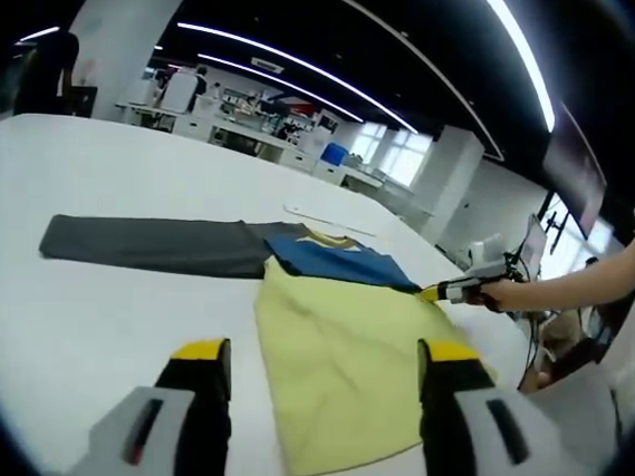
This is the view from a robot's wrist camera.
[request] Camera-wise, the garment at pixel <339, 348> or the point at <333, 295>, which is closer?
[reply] The nearer one is the garment at pixel <339, 348>.
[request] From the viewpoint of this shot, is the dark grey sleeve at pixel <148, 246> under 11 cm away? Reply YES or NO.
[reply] NO
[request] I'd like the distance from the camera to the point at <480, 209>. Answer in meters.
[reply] Approximately 4.233 m.
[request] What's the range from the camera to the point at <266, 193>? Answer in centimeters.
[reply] About 62.0 cm from the camera.
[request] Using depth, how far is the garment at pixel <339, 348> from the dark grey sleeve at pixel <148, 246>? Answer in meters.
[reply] roughly 0.259 m
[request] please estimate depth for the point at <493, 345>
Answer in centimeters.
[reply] Estimated at 37.8 cm.
